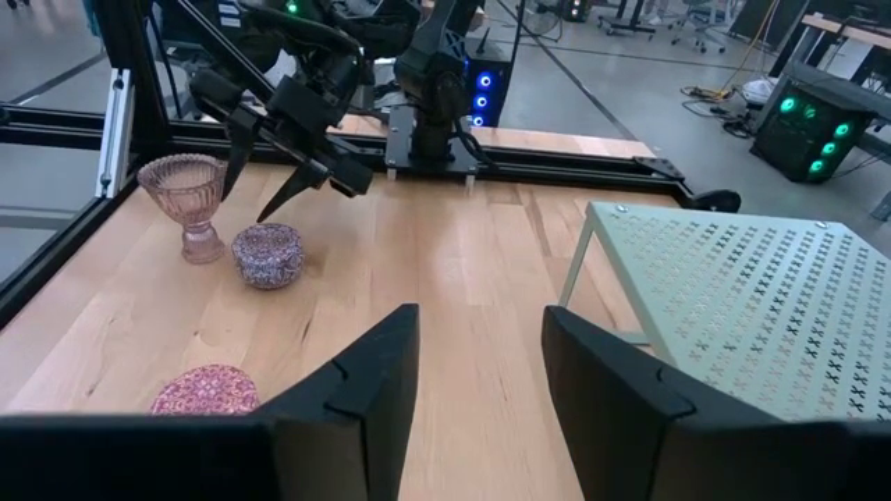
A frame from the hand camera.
Should the hand be moved left or right to match up with the mauve patterned holder at (267,249)?
Left

Horizontal alignment with the ribbed mauve holder at (181,178) requires moving which way, left or right?
Left

Give the along-axis distance from the fingertip plane to the ribbed mauve holder at (181,178). Roughly is fine.
31 cm

find the forward offset of the mauve patterned holder at (267,249) from the fingertips along the tool axis
Roughly is fine.
28 cm

